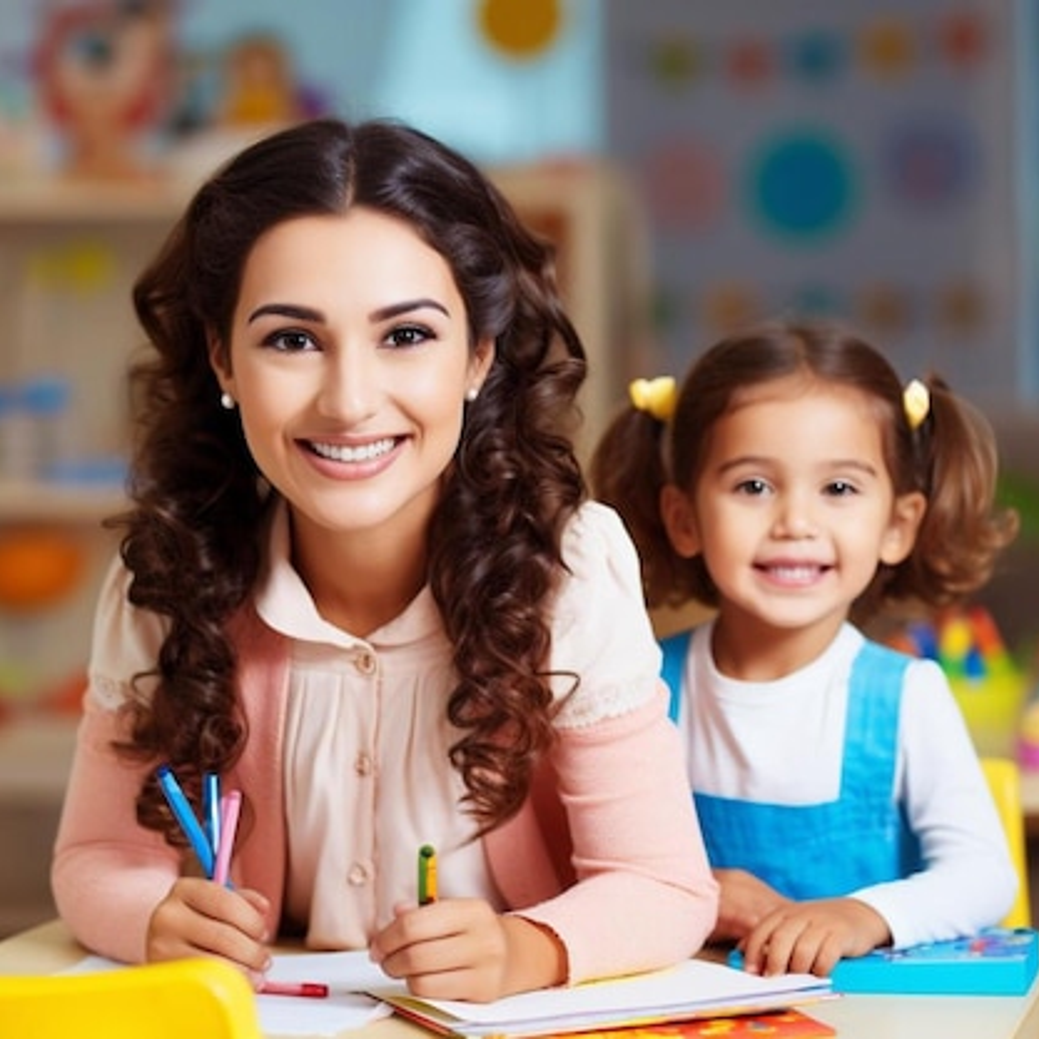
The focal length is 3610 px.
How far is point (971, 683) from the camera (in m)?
2.880
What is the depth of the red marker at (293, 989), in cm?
195.2
